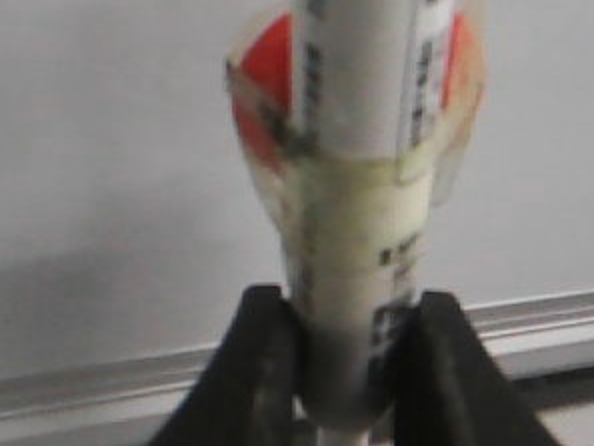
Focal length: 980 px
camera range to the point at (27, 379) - 16.7cm
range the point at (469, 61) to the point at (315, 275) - 3.9cm
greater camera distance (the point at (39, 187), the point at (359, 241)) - the point at (39, 187)
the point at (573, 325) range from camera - 20.7cm
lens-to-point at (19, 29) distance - 12.1cm
